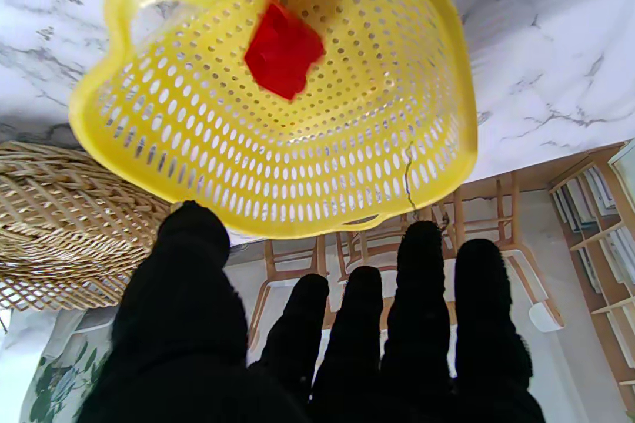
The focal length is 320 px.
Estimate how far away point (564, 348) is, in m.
0.527
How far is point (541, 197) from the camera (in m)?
0.644
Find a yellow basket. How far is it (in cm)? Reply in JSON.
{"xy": [316, 165], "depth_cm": 23.6}
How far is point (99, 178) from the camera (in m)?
0.228
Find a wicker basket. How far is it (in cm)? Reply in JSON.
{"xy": [63, 221], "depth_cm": 20.7}
